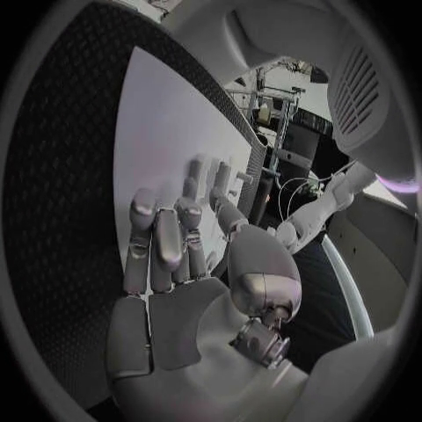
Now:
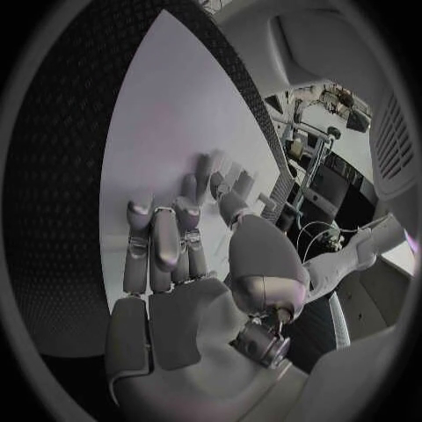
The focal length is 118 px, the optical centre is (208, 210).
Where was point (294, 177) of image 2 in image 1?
[265, 145]
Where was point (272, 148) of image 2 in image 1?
[241, 131]
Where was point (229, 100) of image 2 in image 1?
[200, 109]
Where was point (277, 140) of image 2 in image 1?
[245, 122]
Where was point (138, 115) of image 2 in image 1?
[134, 152]
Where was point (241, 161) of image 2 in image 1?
[218, 154]
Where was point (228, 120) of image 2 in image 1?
[202, 126]
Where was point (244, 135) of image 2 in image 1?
[217, 132]
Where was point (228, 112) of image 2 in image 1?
[201, 119]
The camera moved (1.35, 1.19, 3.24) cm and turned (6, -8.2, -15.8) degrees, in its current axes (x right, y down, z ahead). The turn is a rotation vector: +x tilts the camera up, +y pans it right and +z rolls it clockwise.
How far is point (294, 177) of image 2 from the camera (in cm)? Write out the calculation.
Same point in image 1: (265, 145)
Lens distortion: too large to triangulate
Depth by eye ≈ 46.3 cm
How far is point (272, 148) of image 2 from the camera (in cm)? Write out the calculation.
Same point in image 1: (241, 131)
Lens distortion: too large to triangulate
Depth by eye ≈ 22.9 cm
